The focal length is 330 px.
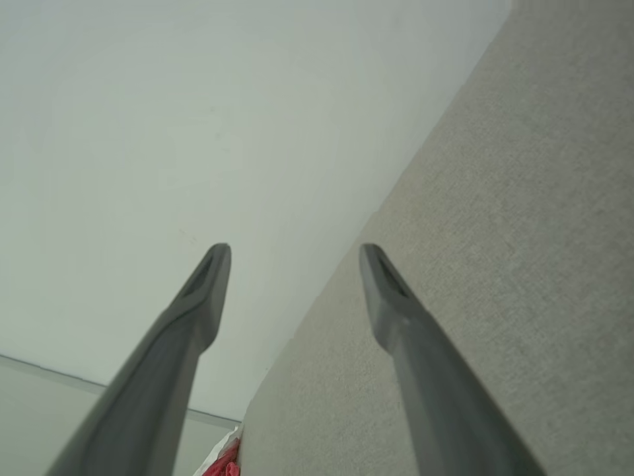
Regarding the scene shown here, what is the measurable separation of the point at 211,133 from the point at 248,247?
26.3 cm

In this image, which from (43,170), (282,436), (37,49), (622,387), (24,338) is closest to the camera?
(622,387)

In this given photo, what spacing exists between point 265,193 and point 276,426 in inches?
16.31

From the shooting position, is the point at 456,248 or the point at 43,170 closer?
the point at 456,248

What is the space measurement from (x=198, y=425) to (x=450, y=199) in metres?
1.183

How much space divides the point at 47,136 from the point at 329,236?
1.977 ft

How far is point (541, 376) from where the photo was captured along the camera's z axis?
6.70 inches

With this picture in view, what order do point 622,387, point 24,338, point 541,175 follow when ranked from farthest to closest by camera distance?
point 24,338 → point 541,175 → point 622,387

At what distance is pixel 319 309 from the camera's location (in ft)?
1.633

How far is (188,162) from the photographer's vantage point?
61.5cm

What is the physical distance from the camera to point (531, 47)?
0.896 ft

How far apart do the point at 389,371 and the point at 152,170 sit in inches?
22.87

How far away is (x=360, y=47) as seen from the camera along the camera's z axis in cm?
51.4

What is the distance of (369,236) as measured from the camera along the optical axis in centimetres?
43.5

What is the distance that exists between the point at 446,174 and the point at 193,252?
59.4 centimetres

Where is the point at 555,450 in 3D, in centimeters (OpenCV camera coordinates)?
(11.1, 9.9, 15.3)

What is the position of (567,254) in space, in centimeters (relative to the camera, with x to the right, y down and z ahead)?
(13.5, 0.9, 18.0)

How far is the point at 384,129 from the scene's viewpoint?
586mm

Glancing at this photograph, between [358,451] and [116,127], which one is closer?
[358,451]

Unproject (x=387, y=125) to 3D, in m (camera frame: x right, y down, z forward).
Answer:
(0.125, -0.200, 0.582)

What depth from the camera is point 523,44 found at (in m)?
0.285

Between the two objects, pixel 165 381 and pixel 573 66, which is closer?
pixel 165 381

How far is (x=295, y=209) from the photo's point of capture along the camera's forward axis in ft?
2.212
